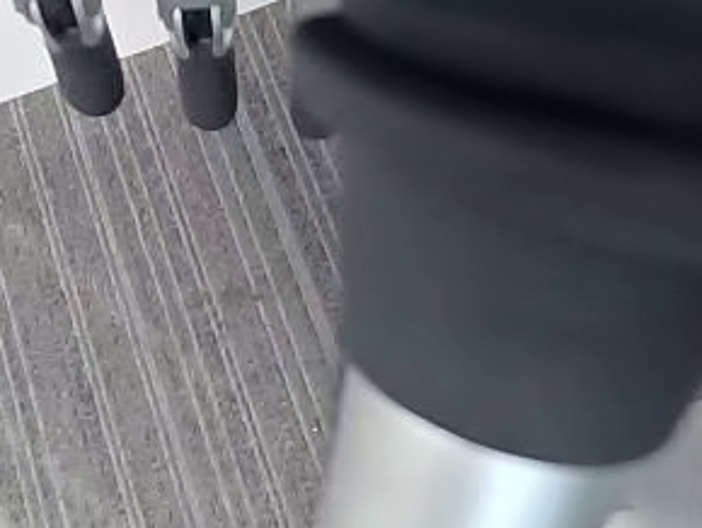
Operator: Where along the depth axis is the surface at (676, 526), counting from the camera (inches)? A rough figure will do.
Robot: In camera coordinates, the surface at (676, 526) has a depth of 7 inches.
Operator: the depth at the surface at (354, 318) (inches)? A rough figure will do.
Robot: From where the picture was taken, the surface at (354, 318) is about 3 inches away.
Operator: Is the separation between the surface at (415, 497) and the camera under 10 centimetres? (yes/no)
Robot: yes
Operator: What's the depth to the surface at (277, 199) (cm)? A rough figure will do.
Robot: The distance between the lens and the surface at (277, 199) is 62 centimetres.
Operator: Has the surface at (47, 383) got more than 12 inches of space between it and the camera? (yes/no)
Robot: yes
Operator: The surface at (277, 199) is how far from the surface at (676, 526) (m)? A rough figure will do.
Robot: The distance of the surface at (676, 526) from the surface at (277, 199) is about 0.47 metres.
